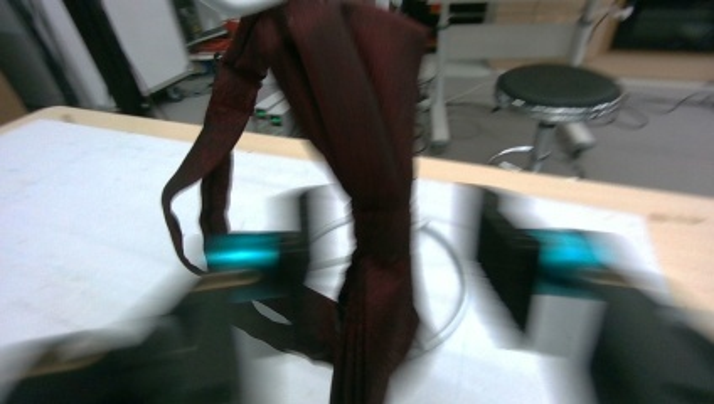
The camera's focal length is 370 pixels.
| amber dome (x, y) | Not in frame. |
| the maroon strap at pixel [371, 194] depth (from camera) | 0.102 m. |
